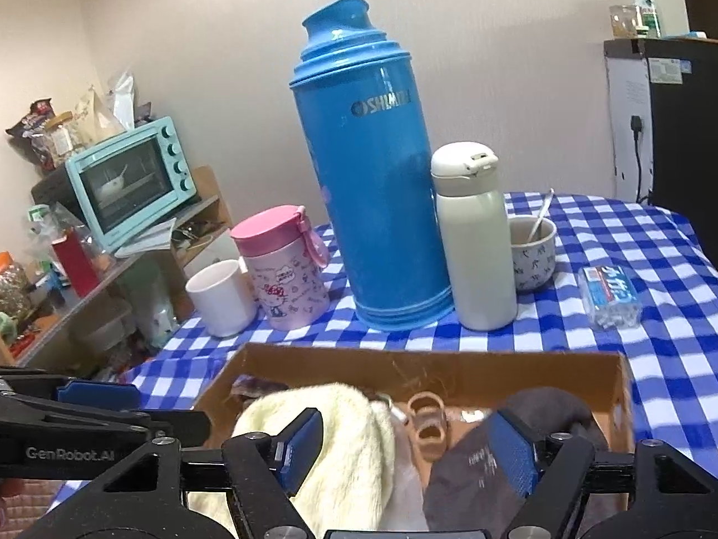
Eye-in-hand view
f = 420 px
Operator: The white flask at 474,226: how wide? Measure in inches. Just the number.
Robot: 2.5
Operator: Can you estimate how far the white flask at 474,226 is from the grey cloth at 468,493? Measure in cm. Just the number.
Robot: 23.4
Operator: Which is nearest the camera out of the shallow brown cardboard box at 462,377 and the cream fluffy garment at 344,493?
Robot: cream fluffy garment
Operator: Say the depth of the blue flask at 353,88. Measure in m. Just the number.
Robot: 0.331
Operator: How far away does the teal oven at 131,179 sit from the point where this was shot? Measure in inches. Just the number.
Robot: 38.6
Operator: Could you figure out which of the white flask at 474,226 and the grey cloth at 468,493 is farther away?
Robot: white flask
